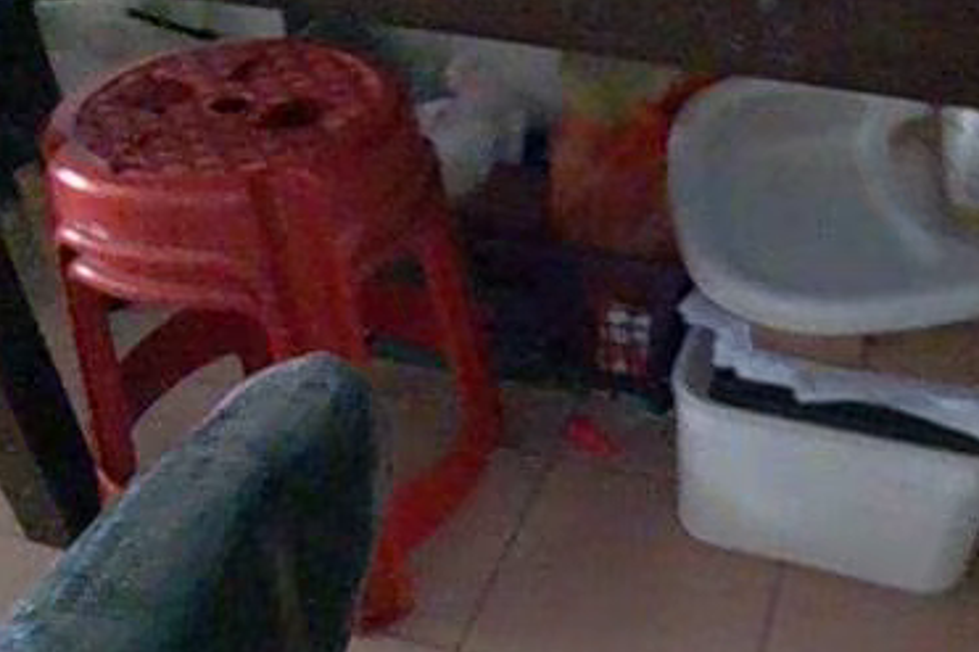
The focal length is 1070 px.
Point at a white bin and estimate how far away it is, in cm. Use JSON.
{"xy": [872, 510], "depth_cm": 99.8}
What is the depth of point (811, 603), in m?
1.056
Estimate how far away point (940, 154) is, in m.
1.124
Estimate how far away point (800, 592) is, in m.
1.064
